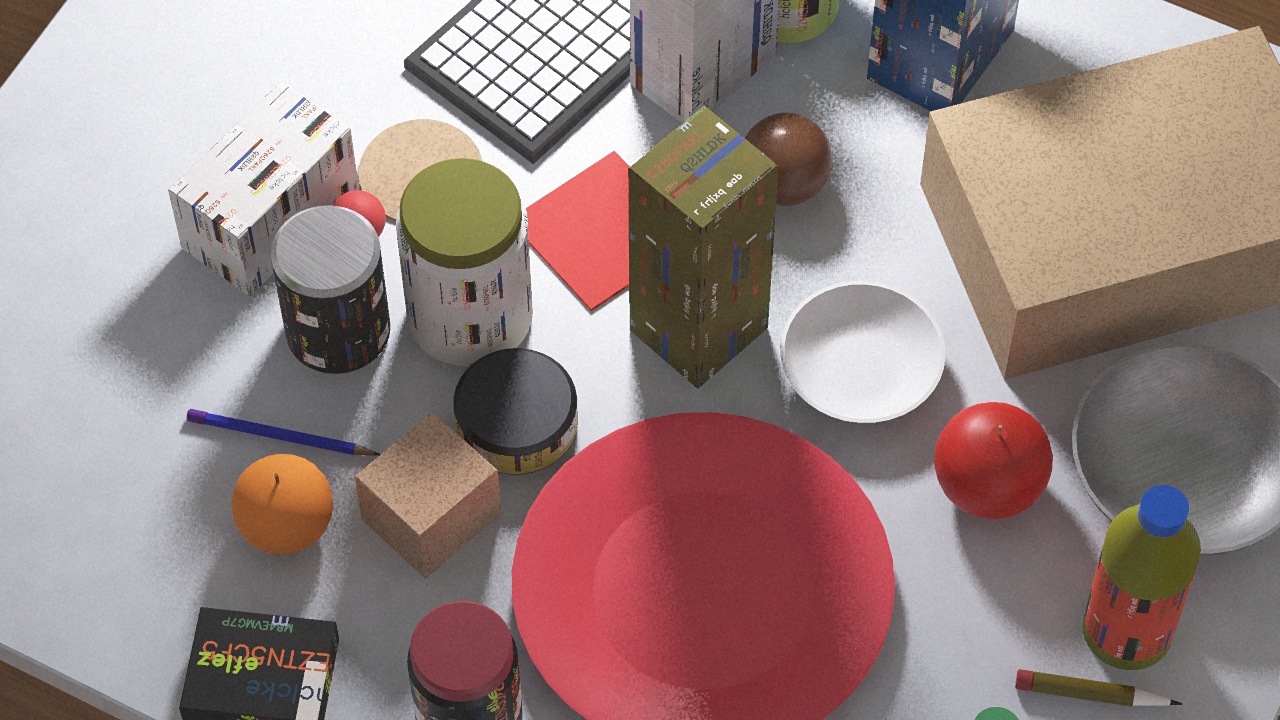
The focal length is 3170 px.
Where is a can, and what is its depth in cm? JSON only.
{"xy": [517, 410], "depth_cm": 216.7}
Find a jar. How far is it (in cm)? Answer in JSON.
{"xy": [464, 665], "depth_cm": 198.5}
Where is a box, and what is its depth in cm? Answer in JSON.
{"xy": [428, 494], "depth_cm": 210.2}
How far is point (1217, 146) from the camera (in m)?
2.21
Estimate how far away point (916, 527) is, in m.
2.16
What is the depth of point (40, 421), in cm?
220.3
